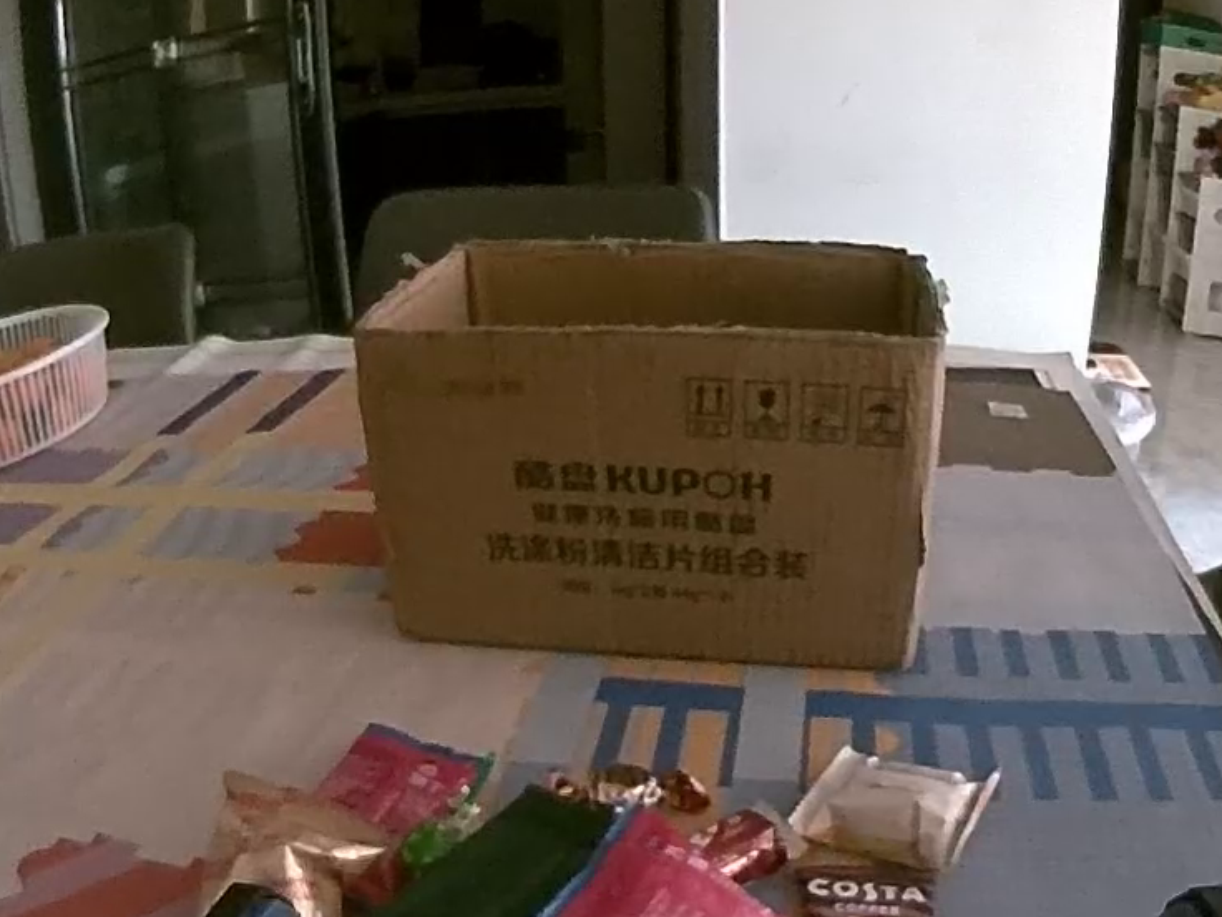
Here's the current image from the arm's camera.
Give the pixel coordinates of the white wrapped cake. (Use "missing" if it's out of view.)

[894, 806]

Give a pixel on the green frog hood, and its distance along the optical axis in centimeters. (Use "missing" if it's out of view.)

missing

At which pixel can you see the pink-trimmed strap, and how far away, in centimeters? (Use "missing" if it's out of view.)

missing

